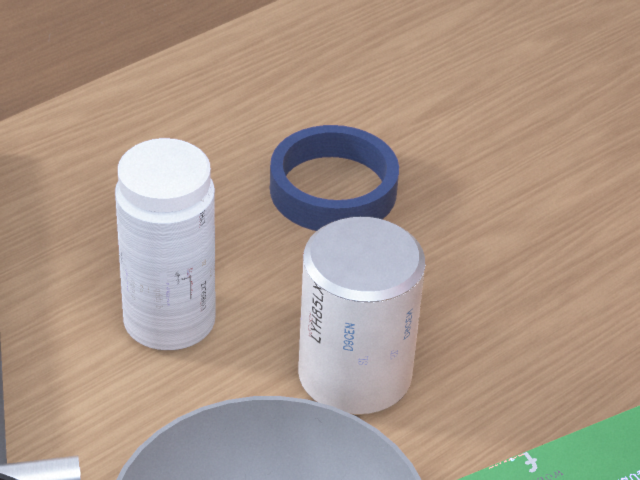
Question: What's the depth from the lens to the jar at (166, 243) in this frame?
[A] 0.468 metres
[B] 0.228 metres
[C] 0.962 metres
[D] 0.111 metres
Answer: C

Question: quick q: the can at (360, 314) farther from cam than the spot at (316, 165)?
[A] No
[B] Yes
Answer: A

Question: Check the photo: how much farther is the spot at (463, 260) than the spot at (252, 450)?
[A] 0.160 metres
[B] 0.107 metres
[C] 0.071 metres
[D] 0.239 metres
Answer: A

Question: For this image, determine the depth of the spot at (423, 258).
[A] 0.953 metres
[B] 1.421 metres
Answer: A

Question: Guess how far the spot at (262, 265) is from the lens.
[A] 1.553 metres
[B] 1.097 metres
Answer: B

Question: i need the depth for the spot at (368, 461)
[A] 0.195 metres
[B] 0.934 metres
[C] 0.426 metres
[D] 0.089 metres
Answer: B

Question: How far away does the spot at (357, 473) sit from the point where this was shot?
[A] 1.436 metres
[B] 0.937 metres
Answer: B

